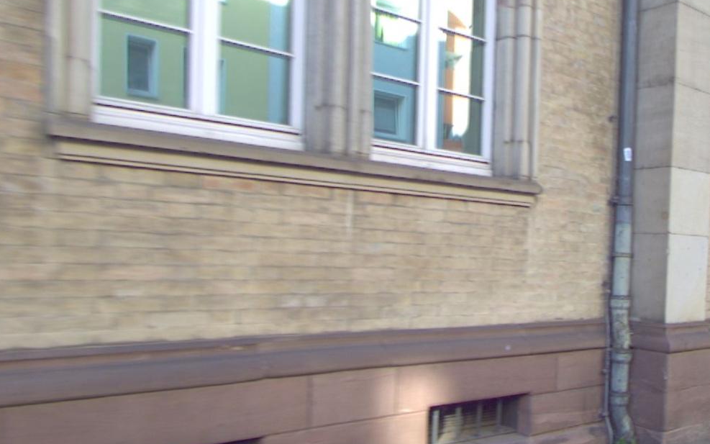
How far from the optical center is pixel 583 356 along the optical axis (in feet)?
15.1

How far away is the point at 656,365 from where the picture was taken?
181 inches

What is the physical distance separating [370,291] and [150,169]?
1.26 metres

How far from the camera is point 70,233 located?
2.94 metres

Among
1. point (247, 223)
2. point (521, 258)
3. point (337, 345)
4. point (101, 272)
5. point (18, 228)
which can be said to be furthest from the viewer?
point (521, 258)

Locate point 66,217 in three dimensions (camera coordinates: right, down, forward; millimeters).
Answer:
(-1124, -9, 2937)

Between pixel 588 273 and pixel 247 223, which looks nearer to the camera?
pixel 247 223

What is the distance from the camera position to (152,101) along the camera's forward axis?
3.34 m

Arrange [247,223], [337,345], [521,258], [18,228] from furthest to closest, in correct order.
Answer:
1. [521,258]
2. [337,345]
3. [247,223]
4. [18,228]

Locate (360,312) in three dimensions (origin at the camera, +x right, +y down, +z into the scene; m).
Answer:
(0.03, 0.45, 3.70)

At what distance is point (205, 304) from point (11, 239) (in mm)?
805

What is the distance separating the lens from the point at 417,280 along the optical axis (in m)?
3.93

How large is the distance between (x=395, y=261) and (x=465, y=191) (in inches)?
25.1

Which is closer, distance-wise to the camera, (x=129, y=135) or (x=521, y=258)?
(x=129, y=135)

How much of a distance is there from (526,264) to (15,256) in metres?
2.83

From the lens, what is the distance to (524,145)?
14.5 ft

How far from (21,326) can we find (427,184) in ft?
6.85

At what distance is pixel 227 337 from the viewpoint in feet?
10.7

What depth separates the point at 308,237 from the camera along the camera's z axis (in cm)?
355

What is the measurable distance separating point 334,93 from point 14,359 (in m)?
1.84

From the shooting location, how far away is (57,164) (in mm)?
2918

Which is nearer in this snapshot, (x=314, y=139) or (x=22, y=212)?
(x=22, y=212)

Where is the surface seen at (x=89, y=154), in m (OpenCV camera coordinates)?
(-1.04, -0.25, 2.98)
